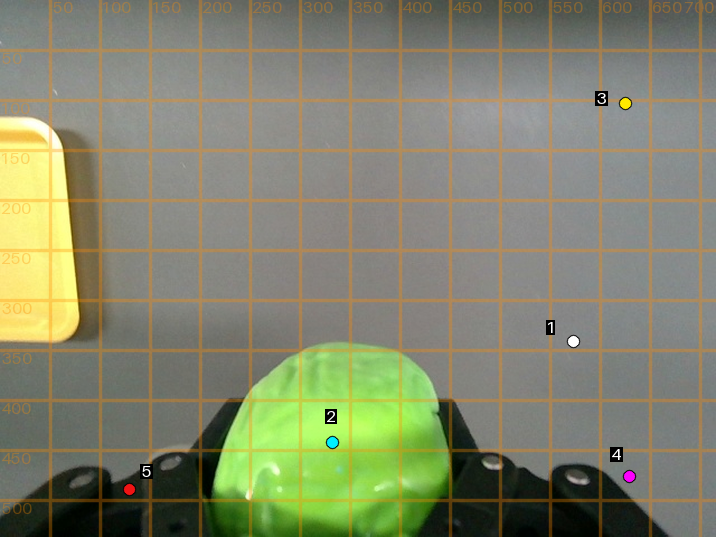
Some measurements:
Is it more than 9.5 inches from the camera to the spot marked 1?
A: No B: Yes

B

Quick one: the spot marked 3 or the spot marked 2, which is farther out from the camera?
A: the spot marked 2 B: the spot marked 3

B

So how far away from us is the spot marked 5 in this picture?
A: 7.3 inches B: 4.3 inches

B

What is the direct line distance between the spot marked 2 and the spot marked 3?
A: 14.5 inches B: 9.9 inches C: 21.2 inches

C

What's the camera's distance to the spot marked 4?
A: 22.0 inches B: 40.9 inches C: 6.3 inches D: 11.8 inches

A

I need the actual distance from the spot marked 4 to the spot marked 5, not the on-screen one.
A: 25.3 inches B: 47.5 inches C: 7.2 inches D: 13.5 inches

A

